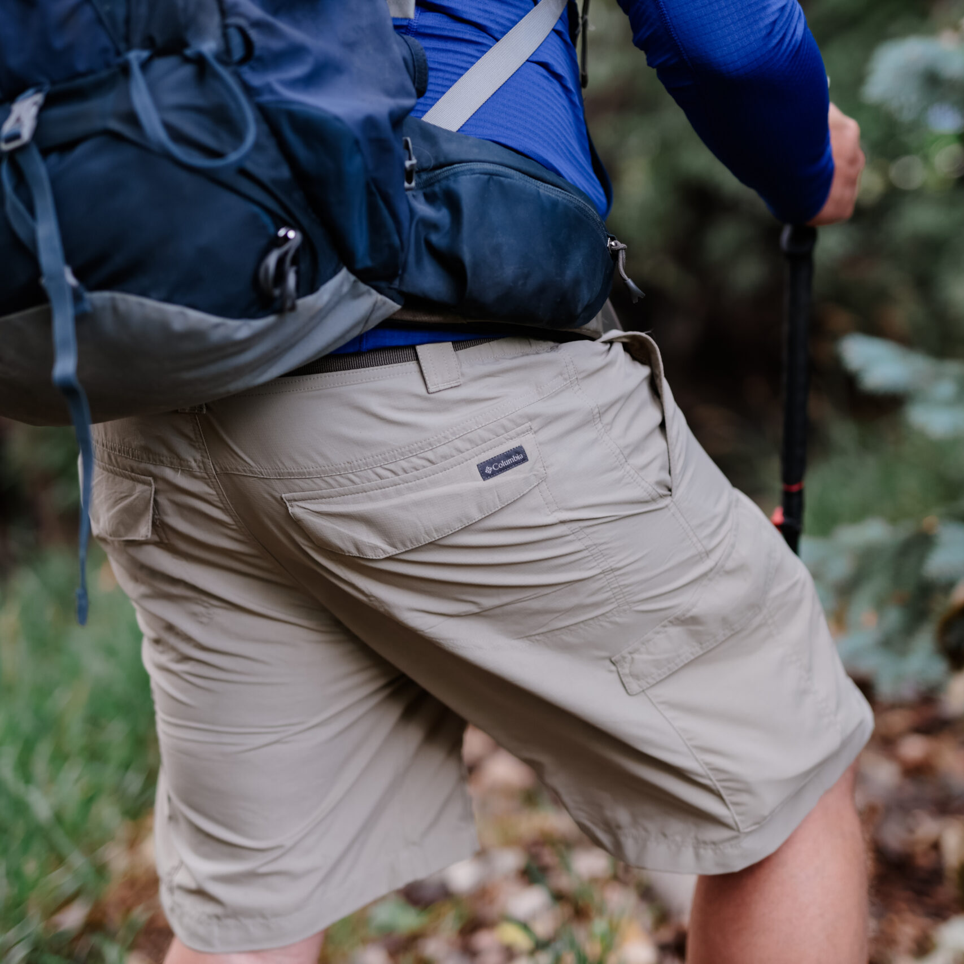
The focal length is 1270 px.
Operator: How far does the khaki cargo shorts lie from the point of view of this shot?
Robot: The depth is 84.0 centimetres.
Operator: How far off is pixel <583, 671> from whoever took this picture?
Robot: I'd estimate 85.4 centimetres.
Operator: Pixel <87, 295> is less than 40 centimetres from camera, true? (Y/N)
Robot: N.
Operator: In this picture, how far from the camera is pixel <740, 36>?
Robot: About 80.7 centimetres from the camera.
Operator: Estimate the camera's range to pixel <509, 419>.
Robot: Around 80.0 centimetres.
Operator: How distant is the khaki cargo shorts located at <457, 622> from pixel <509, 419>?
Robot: approx 14.2 centimetres
